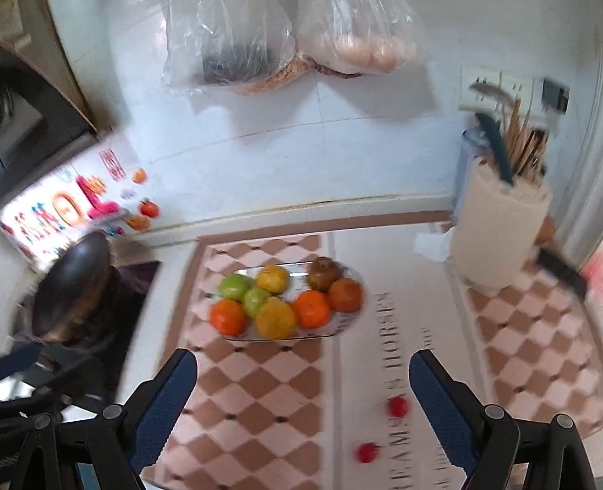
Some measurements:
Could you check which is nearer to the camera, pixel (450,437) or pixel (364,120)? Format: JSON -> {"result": "pixel (450,437)"}
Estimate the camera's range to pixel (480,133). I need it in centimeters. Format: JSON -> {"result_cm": 41.9}
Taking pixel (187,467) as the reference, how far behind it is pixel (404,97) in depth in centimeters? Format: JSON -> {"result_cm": 12.6}
